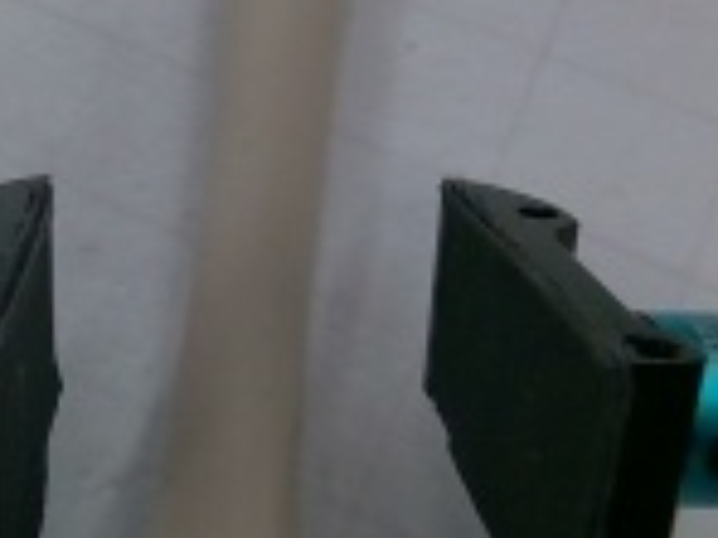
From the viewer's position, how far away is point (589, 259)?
0.127 m

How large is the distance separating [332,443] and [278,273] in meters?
0.020

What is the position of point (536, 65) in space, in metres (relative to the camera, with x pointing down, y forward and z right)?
(-0.025, 0.131, 0.020)

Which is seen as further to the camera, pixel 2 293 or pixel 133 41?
pixel 133 41

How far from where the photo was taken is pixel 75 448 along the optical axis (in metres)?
0.114

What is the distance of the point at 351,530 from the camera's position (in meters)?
0.116

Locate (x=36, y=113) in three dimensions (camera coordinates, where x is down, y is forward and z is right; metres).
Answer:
(-0.019, 0.122, -0.039)

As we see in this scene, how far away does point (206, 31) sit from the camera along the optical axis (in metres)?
0.127

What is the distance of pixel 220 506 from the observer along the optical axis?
0.111 m

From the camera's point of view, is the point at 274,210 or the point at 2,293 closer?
the point at 2,293

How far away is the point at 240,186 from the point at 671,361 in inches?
2.39

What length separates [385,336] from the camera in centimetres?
12.1

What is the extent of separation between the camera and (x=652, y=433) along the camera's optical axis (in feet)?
0.244

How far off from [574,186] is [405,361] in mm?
29

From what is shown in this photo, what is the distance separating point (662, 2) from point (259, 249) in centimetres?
5.8

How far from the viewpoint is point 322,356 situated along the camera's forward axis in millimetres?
120

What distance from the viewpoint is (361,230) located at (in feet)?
0.406

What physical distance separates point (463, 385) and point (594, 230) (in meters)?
0.039

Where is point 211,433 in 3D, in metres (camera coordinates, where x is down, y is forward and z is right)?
(0.018, 0.115, -0.016)

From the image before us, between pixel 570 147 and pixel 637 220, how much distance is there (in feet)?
0.037
